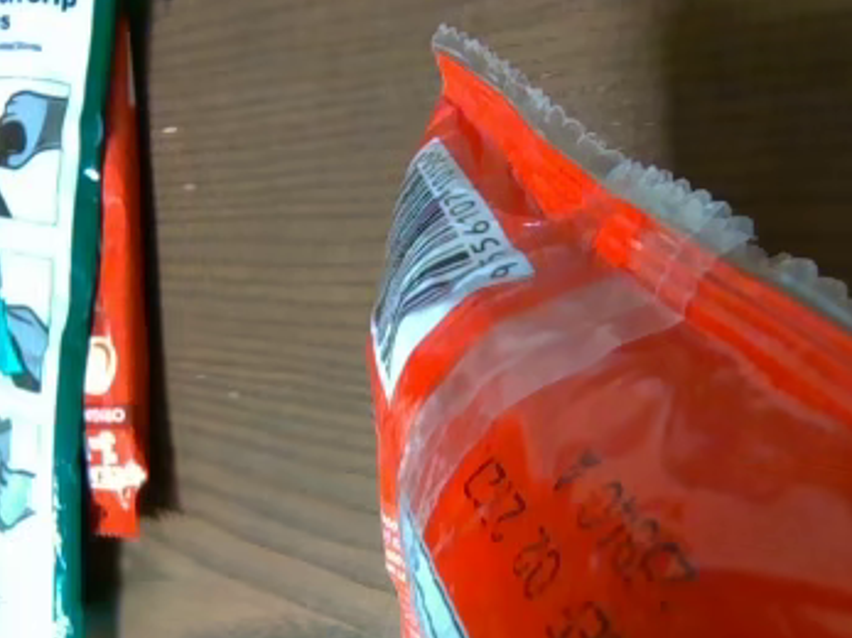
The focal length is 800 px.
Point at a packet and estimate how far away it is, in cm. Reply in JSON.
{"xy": [774, 568], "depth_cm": 6.6}
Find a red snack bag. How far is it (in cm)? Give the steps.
Pixel: (119, 364)
Opposite edges: (115, 40), (115, 536)
Size in the image = 536 − 40 = 496 px
Actual size ≈ 13.9 cm
Distance from the camera = focal length × actual size / size in the image = 800 × 13.9 / 496 = 22.4 cm
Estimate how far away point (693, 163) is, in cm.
14.8
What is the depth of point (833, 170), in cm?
13.6
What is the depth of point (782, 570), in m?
0.066
